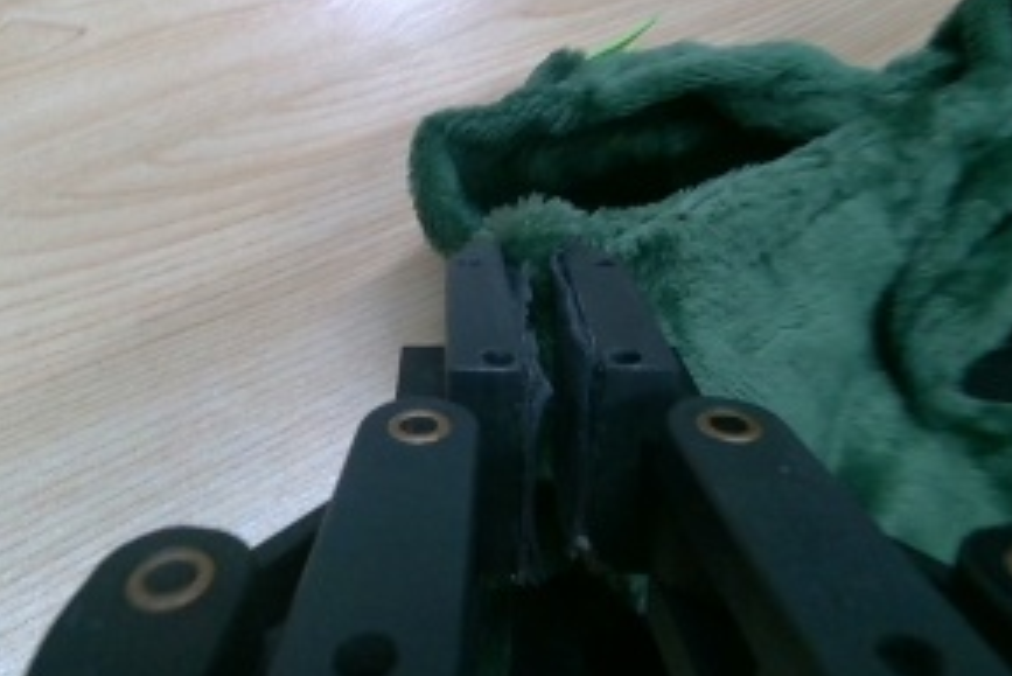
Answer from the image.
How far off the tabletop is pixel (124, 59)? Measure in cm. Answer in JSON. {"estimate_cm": 0.0}
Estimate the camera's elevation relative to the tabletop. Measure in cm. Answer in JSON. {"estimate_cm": 15.9}
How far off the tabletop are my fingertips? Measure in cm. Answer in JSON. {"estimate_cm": 6.3}
